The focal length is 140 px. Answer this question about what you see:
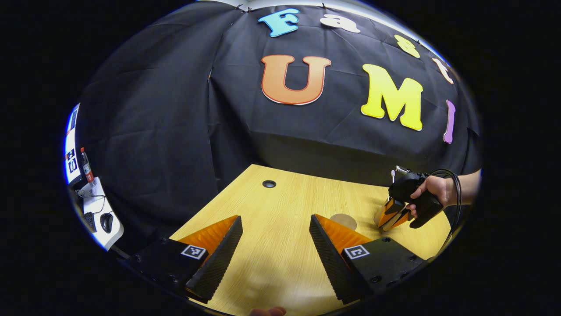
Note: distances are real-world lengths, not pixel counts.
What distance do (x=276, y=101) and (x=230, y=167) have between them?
43.7 cm

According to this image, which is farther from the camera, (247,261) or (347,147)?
(347,147)

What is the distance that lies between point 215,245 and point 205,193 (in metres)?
0.684

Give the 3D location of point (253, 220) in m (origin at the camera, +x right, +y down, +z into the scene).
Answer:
(-0.073, 0.188, 0.352)

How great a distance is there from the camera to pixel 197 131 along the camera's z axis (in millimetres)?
546

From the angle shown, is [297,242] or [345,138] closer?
[297,242]

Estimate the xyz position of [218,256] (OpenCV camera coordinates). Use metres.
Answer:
(-0.044, 0.078, 0.071)

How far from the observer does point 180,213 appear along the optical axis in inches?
22.21

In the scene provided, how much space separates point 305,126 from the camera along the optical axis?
1.861 feet

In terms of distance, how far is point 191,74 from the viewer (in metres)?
0.415

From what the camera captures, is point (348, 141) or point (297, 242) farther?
point (348, 141)

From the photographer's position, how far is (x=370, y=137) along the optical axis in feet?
1.714

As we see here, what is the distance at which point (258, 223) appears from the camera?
13.60 inches

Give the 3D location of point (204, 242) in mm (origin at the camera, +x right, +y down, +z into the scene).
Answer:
(-61, 74, 83)

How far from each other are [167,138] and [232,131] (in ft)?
1.025

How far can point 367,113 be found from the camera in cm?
49.0

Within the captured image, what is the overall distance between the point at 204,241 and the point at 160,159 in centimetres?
58.2

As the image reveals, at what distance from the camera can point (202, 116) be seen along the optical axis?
544 millimetres

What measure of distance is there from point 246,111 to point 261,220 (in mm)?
489

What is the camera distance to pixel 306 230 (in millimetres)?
339
